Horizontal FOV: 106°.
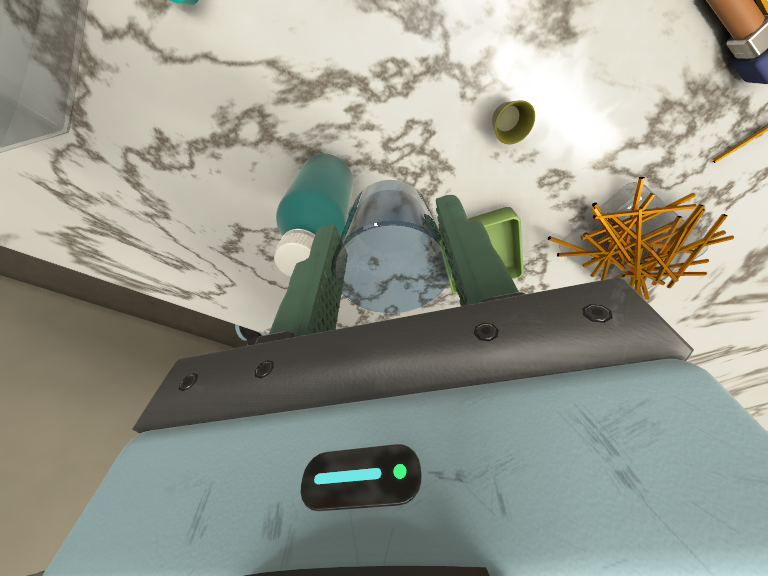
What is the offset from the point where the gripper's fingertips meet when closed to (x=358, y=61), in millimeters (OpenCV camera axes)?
(-24, -161, 97)

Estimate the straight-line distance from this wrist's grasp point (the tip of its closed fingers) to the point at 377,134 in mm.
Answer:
179

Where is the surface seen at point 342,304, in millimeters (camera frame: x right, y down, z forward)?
(-62, 25, 432)

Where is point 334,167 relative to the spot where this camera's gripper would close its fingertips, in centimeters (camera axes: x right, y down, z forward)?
(-4.8, -8.1, 12.0)

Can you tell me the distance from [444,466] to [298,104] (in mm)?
309

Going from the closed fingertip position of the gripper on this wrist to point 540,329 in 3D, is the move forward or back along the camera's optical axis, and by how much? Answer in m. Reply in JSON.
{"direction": "back", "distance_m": 0.093}

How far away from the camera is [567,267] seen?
1.277ft

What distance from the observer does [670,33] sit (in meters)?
0.236

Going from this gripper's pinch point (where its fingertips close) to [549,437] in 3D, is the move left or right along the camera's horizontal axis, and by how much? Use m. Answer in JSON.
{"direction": "right", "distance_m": 0.022}

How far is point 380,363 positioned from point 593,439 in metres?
0.036

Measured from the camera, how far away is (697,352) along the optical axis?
1.682 feet

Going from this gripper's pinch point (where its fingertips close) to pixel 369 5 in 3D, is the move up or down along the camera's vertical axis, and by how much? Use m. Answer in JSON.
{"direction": "up", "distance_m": 0.187}

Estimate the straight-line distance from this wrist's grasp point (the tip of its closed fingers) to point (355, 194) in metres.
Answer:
0.190

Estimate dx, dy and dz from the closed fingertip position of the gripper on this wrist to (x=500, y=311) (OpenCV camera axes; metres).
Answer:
(0.023, 0.036, -0.088)

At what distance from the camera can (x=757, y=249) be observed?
1.222ft

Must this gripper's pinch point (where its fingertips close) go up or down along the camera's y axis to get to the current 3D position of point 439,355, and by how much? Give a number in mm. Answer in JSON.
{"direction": "down", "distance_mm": 44}

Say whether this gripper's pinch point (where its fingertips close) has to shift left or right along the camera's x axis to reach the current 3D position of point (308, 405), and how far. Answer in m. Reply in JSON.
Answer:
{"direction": "left", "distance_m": 0.017}

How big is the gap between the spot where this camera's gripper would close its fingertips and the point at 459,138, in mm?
193

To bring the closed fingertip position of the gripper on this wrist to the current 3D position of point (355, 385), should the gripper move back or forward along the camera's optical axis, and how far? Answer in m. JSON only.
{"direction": "back", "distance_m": 0.092}

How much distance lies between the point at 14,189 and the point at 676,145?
0.697m
